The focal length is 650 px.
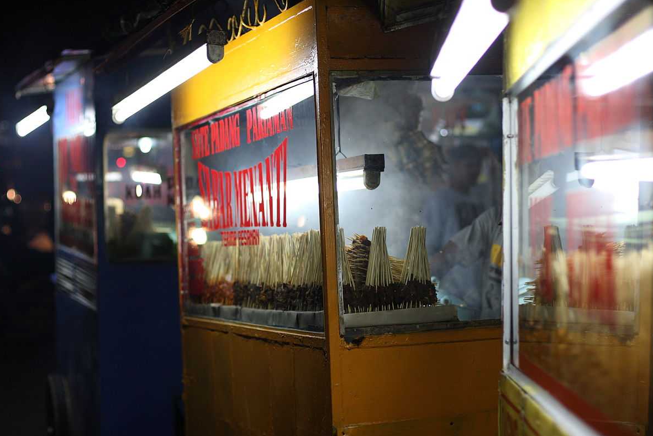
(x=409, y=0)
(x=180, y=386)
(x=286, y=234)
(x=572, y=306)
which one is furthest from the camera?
(x=180, y=386)

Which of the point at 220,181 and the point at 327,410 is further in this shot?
the point at 220,181

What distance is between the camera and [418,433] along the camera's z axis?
3.52m

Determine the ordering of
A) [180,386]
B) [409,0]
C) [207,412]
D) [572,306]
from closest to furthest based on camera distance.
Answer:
[572,306]
[409,0]
[207,412]
[180,386]

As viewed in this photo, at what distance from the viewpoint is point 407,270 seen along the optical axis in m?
3.68

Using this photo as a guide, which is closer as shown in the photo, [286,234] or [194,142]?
[286,234]

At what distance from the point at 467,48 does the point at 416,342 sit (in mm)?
1581

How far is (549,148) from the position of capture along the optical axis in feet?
8.13

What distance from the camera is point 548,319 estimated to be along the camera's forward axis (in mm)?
2673

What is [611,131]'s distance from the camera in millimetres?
2063

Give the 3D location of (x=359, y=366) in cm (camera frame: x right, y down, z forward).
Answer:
(17, 78, 343)

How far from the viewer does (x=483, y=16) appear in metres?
2.40

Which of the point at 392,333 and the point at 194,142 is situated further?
the point at 194,142

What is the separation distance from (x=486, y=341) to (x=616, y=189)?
1187 millimetres

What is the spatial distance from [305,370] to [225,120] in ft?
5.79

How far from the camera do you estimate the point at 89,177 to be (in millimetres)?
6006

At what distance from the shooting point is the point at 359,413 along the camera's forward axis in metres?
3.43

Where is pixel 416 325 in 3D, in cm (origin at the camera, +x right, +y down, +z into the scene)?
(49, 59, 355)

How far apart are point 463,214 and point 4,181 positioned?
2042cm

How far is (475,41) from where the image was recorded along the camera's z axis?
8.71ft

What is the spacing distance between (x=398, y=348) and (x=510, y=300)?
3.01 feet

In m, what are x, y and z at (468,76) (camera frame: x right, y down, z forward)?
(0.82, -0.82, 3.77)

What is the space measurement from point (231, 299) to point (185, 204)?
3.07 ft
